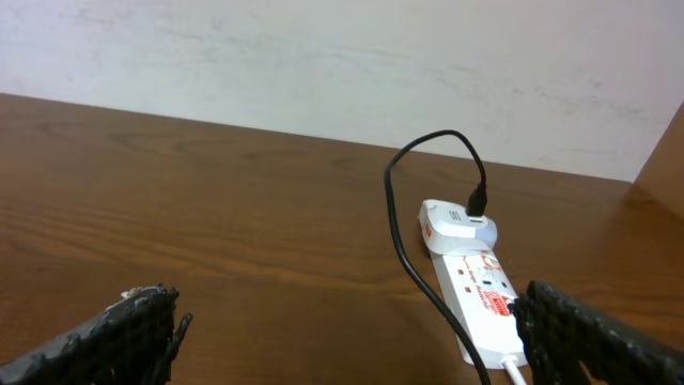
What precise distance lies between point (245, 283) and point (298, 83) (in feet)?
1.20

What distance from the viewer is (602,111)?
579 millimetres

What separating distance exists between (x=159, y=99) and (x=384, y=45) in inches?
15.01

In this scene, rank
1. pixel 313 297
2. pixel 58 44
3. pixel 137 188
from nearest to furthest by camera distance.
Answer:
pixel 313 297 < pixel 137 188 < pixel 58 44

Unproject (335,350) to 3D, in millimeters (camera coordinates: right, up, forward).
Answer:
(-3, -123, 266)

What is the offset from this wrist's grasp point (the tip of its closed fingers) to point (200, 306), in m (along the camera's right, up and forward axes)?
(-0.113, -0.060, 0.188)

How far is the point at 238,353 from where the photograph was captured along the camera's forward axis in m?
0.25

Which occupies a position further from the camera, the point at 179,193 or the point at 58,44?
the point at 58,44

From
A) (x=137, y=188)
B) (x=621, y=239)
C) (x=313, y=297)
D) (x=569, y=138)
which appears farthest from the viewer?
(x=569, y=138)

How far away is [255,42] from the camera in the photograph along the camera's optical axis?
0.54m

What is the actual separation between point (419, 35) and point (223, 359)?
1.635 ft

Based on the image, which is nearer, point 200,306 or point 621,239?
point 200,306

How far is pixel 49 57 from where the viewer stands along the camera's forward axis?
21.56 inches

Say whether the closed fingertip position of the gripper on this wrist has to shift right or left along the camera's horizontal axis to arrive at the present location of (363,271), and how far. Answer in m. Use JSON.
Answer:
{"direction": "right", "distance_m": 0.025}

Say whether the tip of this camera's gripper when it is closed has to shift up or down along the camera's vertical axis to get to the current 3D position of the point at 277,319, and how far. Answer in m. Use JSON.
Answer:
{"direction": "down", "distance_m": 0.070}

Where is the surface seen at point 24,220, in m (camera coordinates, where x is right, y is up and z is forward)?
(-0.311, -0.030, 0.340)

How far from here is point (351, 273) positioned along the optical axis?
339mm

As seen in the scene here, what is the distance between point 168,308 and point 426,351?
238 mm

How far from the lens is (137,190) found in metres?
0.40

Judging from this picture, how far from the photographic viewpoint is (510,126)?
598 millimetres

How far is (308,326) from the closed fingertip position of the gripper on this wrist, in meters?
0.20

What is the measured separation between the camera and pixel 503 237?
1.426 ft

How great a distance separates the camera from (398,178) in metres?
0.53

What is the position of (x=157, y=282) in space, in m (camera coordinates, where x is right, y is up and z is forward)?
(-0.156, -0.079, 0.297)

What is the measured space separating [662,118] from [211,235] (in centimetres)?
73.4

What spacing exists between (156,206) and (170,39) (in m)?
0.30

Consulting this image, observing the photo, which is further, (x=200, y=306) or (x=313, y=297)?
(x=313, y=297)
